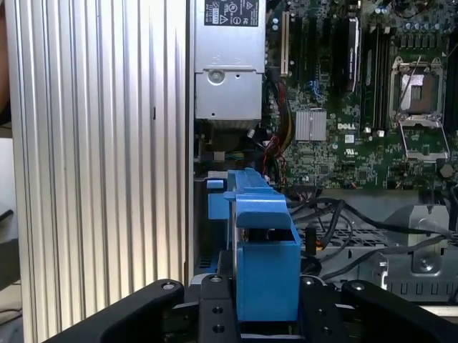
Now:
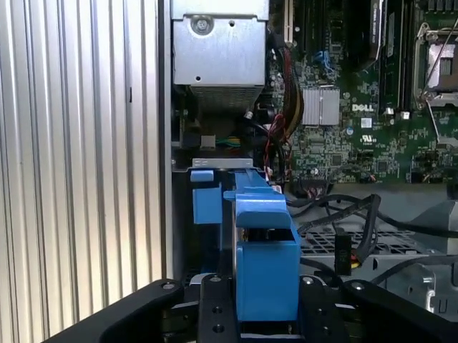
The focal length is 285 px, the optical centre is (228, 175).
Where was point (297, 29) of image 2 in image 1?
[292, 63]
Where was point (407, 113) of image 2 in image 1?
[382, 132]
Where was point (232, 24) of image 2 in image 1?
[238, 75]
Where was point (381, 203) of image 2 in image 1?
[362, 205]
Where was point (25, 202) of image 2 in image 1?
[67, 202]
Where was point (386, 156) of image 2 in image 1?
[365, 167]
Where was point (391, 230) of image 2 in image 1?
[370, 228]
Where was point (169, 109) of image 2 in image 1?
[192, 135]
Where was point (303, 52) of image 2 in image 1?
[297, 81]
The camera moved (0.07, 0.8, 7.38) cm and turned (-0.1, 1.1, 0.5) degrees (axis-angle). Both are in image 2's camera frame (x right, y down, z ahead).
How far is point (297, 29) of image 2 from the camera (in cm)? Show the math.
Match in image 1: (292, 63)
Lens distortion: small
With the camera's turn undone = (292, 63) rotated by (0.1, -1.1, -0.5) degrees = (285, 62)
Shift in y = 62 - 29 = 33 px
Pixels from centre = 62 - 175 = -113 px
Depth = (focal length · move down - pixels from centre · move ahead) / shift = (285 · 0.8 - (-113) · 7.38) / 33 = (228 - (-833.94)) / 33 = 1061.94 / 33 = 32.2 cm
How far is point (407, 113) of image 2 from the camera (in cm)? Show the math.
Match in image 1: (382, 132)
Lens distortion: small
With the camera's turn undone = (382, 132) rotated by (0.1, -1.1, -0.5) degrees = (375, 131)
Shift in x = 375 - 407 = -32 px
Pixels from centre = 375 - 228 = 147 px
Depth = (focal length · move right - pixels from centre · move ahead) / shift = (285 · 0.07 - 147 · 7.38) / (-32) = (19.95 - 1084.86) / (-32) = -1064.91 / (-32) = 33.3 cm
